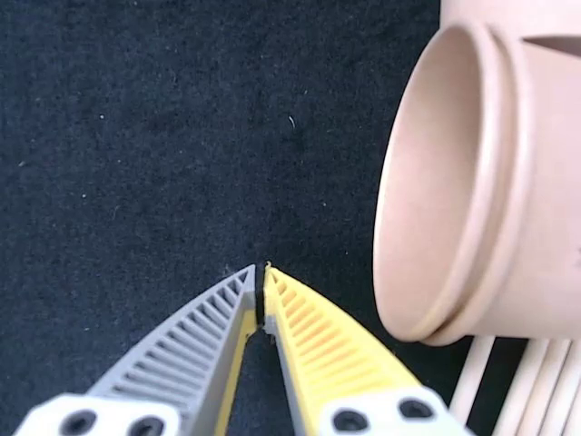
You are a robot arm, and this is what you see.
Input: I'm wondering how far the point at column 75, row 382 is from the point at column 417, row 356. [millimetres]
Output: About 109 millimetres apart.
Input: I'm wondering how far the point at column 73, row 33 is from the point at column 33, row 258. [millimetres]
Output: About 79 millimetres apart.
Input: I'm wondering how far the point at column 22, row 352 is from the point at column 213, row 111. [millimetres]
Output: About 101 millimetres apart.
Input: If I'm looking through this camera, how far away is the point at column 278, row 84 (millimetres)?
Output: Its depth is about 142 millimetres.
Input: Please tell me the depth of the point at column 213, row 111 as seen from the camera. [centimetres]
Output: Looks like 14.1 centimetres.
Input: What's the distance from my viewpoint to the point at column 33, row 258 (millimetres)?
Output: Maybe 137 millimetres.
